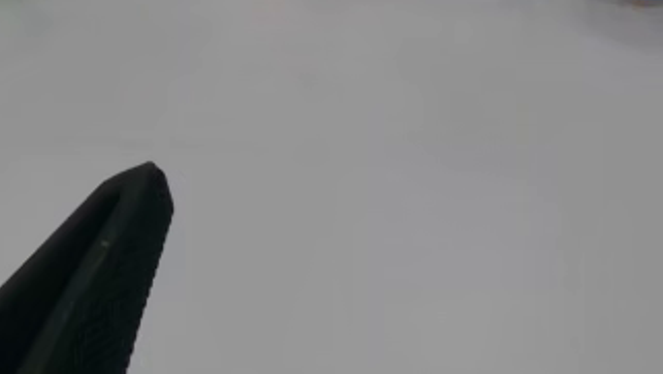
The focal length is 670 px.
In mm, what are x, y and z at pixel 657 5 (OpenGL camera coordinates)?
(245, 136, -490)

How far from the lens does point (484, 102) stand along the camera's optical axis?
0.39 metres

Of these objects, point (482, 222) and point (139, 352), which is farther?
point (482, 222)

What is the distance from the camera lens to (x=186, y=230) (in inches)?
11.95

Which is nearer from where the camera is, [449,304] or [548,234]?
[449,304]

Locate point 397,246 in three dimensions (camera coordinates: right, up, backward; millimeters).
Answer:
(30, -27, -300)

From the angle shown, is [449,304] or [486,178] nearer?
[449,304]

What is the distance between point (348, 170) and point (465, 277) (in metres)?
0.09

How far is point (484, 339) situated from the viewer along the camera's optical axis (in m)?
0.26

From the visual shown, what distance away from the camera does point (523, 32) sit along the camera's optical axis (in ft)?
1.48

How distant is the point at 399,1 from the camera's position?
0.47 meters

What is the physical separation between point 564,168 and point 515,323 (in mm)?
110

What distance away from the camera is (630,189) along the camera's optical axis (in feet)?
1.10

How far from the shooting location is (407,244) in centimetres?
30.1

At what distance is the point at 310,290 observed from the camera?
0.919 ft

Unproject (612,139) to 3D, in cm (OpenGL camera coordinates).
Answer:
(15.7, 2.7, -36.5)

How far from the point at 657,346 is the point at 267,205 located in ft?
0.59

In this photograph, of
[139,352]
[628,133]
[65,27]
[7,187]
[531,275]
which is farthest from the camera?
[65,27]

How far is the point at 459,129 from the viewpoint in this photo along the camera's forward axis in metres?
0.37

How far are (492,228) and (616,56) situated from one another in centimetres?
19.6

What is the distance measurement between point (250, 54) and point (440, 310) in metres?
0.21

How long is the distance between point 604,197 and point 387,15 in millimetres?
203

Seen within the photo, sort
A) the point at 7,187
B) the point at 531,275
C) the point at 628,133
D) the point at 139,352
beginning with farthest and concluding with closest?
the point at 628,133 > the point at 7,187 > the point at 531,275 > the point at 139,352
